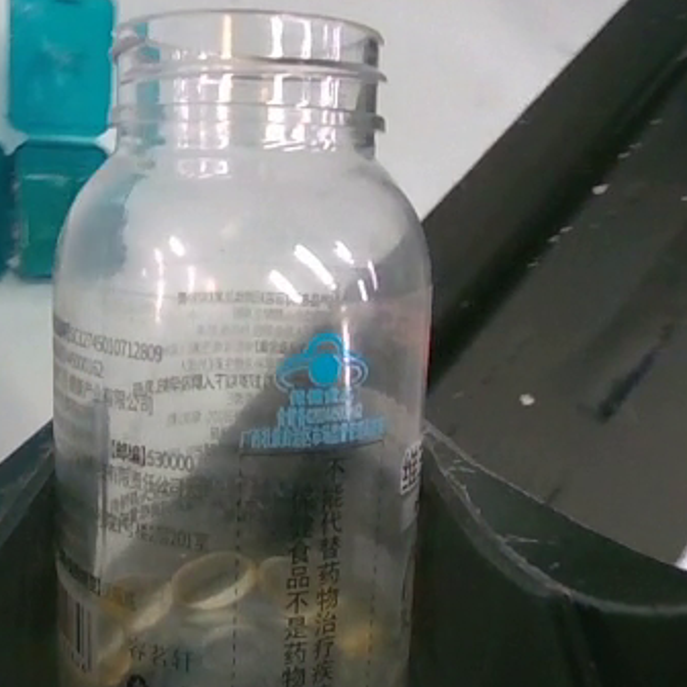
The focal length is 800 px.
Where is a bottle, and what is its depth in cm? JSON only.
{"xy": [240, 281], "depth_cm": 8.9}
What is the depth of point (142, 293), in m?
0.09
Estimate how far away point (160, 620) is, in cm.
9.4
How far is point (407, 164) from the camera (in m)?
0.29
